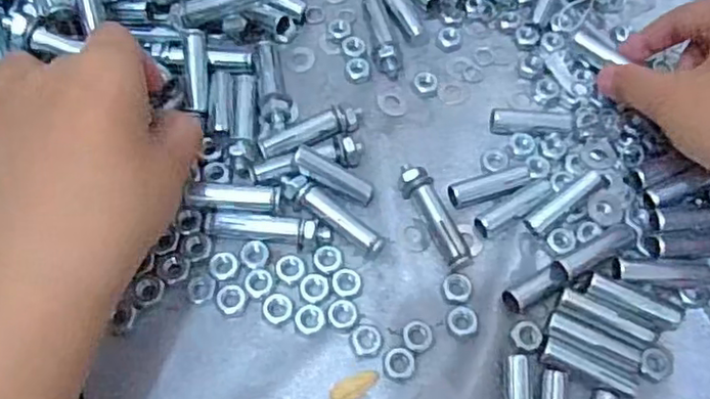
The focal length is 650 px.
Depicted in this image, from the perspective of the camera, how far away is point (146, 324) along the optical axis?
27.2 cm

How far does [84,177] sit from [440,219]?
15.0 cm

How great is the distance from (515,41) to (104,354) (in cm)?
25.7

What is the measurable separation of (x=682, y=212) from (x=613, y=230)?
0.110 feet

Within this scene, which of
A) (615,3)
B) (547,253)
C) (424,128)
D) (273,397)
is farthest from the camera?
(615,3)

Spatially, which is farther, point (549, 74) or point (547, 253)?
point (549, 74)

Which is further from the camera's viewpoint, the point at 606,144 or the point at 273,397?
the point at 606,144

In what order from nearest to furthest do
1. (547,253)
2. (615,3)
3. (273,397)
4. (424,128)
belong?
1. (273,397)
2. (547,253)
3. (424,128)
4. (615,3)

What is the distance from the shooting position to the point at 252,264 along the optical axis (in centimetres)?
28.6

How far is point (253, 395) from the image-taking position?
0.860 ft

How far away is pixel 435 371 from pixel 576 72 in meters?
0.177

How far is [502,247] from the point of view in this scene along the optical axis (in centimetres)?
29.6

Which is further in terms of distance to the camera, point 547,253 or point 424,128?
point 424,128

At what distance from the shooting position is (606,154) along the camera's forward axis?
318 mm

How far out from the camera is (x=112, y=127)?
0.743 feet

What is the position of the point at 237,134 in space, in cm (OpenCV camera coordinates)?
(-5.5, -3.1, 30.7)

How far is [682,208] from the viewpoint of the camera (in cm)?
30.3

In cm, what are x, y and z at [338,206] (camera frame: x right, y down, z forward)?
(-0.8, 0.3, 29.6)

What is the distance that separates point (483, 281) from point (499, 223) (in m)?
0.029

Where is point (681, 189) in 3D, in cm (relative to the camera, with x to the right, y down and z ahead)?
(15.3, -0.5, 30.3)

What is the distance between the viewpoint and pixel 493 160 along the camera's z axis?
316 mm

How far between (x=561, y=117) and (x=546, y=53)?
0.041 metres

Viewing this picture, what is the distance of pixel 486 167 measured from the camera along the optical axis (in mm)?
316
